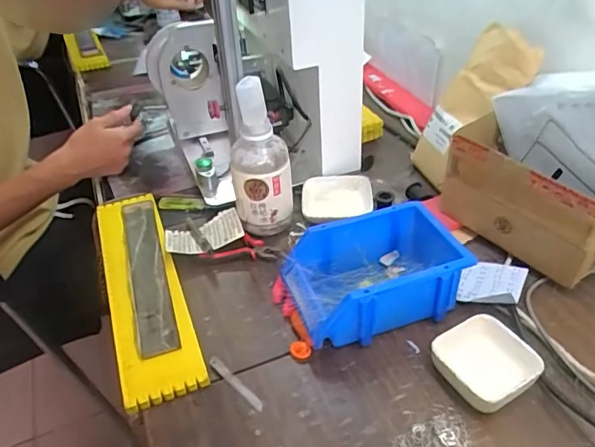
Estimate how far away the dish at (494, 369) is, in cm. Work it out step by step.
Opposite edges: (453, 327), (520, 394)
Physical size ~ 9.3 cm
Size in the image = sqrt((520 - 453)**2 + (394 - 327)**2) = 95 px
Focal length ~ 500 px
Depth = focal length * physical size / size in the image = 500 * 9.3 / 95 = 48.9 cm
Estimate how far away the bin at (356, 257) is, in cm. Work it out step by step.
Opposite edges: (297, 309), (470, 251)
Physical size ~ 20.3 cm
Size in the image = sqrt((470 - 297)**2 + (309 - 251)**2) = 182 px
Depth = focal length * physical size / size in the image = 500 * 20.3 / 182 = 55.8 cm
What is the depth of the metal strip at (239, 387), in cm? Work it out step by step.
Opposite edges: (210, 358), (262, 410)
Physical size ~ 7.3 cm
Size in the image = sqrt((262 - 210)**2 + (410 - 358)**2) = 74 px
Depth = focal length * physical size / size in the image = 500 * 7.3 / 74 = 49.3 cm
